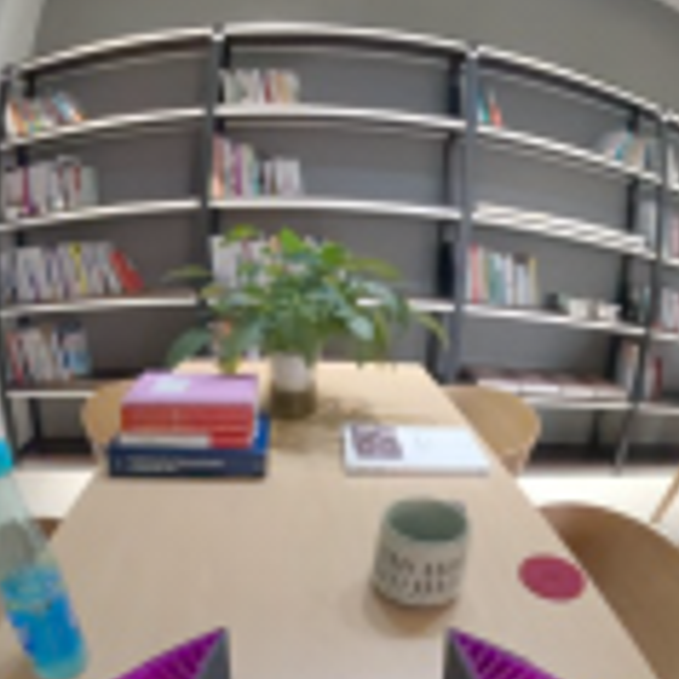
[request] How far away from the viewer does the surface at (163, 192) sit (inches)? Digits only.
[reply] 87.2
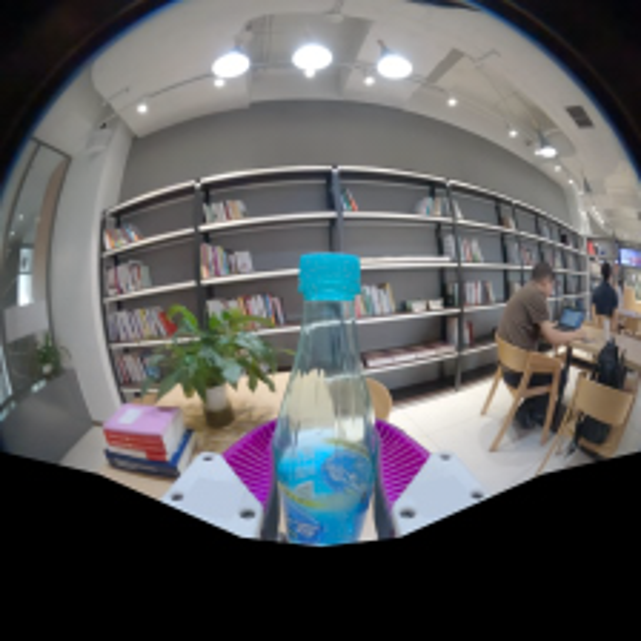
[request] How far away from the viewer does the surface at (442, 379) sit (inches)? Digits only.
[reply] 94.3
